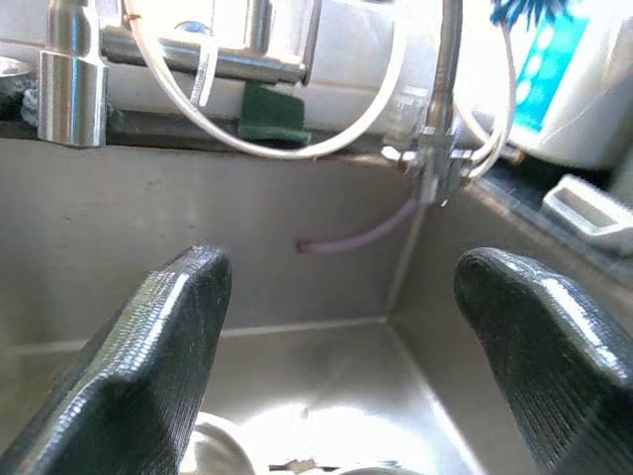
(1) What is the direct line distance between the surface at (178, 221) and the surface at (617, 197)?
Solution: The segment joining the surface at (178, 221) and the surface at (617, 197) has a length of 39.2 cm.
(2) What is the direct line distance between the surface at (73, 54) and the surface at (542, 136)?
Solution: The segment joining the surface at (73, 54) and the surface at (542, 136) has a length of 38.0 cm.
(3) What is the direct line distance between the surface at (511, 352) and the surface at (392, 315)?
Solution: The segment joining the surface at (511, 352) and the surface at (392, 315) has a length of 43.3 cm.
